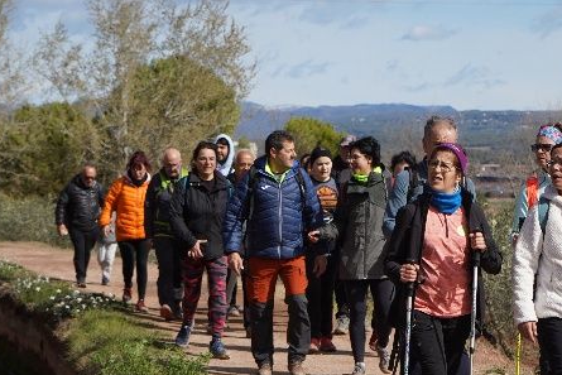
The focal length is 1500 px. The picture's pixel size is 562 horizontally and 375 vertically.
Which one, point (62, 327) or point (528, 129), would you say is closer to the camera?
point (62, 327)

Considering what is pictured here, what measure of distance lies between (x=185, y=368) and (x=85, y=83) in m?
30.5

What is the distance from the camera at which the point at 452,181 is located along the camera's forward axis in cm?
928

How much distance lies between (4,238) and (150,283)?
15.4m

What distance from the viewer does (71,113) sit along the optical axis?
44945mm

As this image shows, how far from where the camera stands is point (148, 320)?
17738mm

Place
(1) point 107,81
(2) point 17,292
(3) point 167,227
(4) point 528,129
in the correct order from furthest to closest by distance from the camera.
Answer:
(4) point 528,129
(1) point 107,81
(2) point 17,292
(3) point 167,227

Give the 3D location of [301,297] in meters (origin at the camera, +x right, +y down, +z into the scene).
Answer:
(0.17, 0.94, 12.81)

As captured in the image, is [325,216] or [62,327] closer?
[325,216]

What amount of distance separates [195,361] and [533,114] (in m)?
60.1

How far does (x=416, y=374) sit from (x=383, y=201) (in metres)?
3.41

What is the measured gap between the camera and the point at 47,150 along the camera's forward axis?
4622 cm

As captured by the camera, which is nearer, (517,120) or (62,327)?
(62,327)

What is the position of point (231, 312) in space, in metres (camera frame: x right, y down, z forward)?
(-0.60, 1.54, 18.48)

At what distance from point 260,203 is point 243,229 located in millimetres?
364

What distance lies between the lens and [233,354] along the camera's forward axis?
49.0 ft

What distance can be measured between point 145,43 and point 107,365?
95.5 feet

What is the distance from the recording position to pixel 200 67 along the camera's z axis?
42.0 metres

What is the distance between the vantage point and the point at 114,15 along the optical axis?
140 feet

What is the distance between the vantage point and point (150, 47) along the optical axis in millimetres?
42546

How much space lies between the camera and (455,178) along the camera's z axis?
930cm

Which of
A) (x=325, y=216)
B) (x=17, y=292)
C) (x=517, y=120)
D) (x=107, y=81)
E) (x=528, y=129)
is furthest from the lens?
(x=517, y=120)

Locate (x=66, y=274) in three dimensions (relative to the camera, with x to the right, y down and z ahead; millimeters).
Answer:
(-3656, 1490, 25863)
